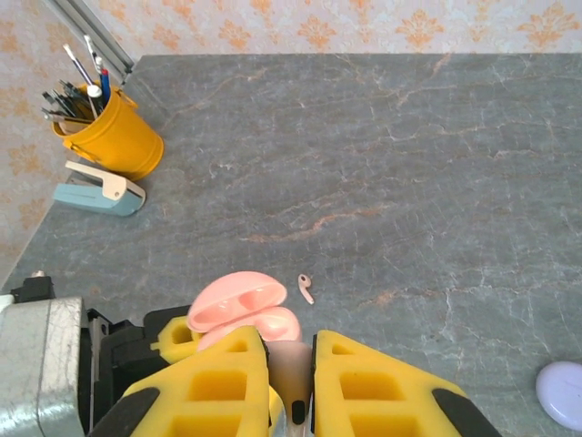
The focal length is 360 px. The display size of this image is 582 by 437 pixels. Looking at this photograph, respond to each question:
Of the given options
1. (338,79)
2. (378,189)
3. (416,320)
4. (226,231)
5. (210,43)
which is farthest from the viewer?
(210,43)

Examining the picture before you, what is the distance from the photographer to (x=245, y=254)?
433mm

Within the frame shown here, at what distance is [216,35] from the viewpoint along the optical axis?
582 millimetres

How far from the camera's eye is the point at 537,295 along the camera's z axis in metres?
0.326

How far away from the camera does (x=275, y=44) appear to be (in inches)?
21.98

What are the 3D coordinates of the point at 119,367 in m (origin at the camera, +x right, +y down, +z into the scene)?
(-0.080, 0.069, 0.161)

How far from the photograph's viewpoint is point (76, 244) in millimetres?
522

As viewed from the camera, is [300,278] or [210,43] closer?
[300,278]

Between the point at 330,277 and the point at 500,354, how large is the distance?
0.173 m

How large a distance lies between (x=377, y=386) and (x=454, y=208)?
0.353 metres

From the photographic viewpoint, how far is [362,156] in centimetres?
44.5

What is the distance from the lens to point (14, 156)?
58.3cm

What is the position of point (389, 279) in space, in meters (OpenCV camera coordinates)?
(0.099, 0.067, 0.371)

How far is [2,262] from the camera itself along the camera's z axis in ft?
1.932

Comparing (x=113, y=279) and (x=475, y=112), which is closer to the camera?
(x=475, y=112)

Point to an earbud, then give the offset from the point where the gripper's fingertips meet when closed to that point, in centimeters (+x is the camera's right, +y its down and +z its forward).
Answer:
(289, 367), offset (-0.2, 0.3, -0.5)

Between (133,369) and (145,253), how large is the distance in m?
0.338

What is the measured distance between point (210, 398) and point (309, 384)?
2.7 centimetres
